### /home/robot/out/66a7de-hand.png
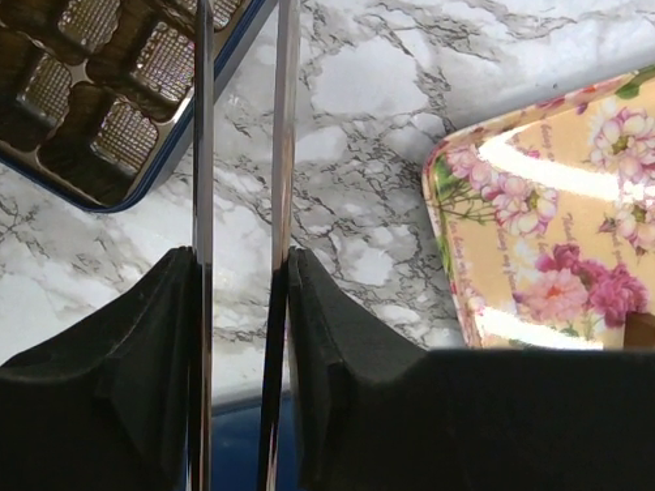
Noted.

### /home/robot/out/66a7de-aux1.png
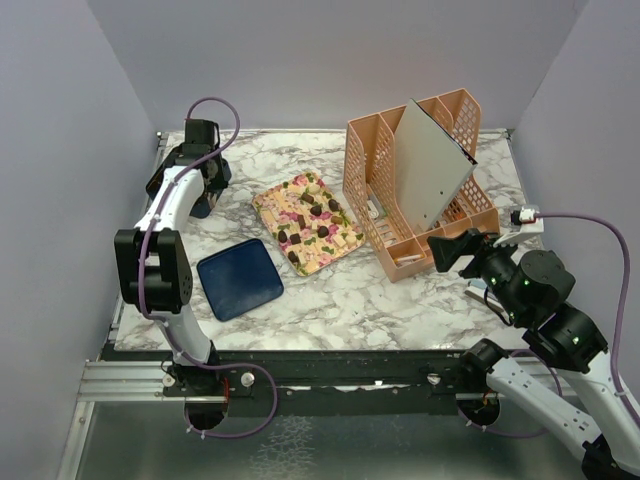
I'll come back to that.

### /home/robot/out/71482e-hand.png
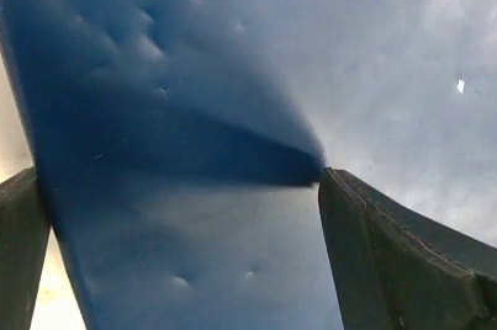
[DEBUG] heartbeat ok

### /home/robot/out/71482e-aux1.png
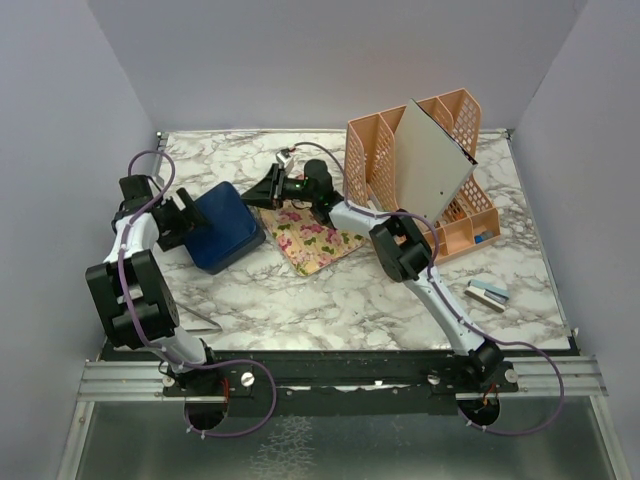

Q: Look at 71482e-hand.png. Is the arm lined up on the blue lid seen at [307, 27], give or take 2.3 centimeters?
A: no
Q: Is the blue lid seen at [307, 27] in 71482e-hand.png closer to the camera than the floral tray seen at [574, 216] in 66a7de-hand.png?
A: yes
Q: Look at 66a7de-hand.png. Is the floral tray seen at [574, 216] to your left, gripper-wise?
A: no
